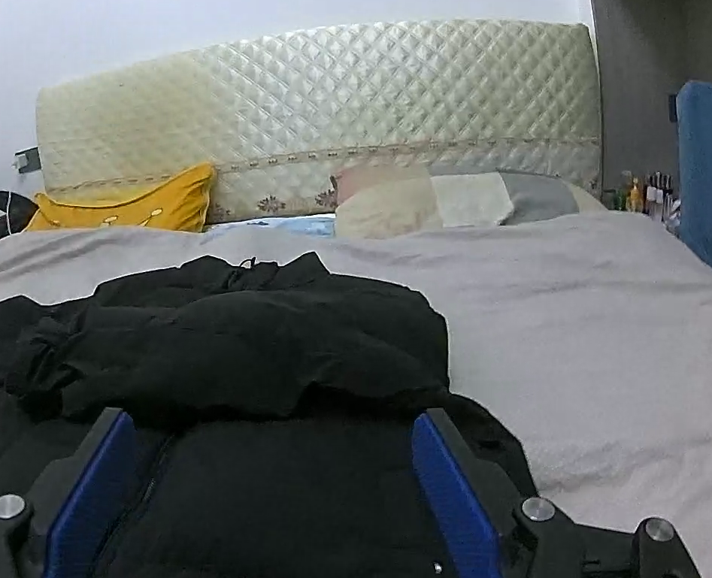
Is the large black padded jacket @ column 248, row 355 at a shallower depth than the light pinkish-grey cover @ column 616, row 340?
yep
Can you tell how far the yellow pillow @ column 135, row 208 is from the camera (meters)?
It's roughly 1.122 m from the lens.
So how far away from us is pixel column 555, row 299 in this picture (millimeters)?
Pixel column 555, row 299 sits about 616 mm away.
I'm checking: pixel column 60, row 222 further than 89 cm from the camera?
yep
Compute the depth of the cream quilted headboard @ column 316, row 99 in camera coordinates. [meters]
The depth is 1.185 m.
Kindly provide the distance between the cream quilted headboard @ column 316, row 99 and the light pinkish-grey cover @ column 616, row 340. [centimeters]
It's about 98.0 cm.
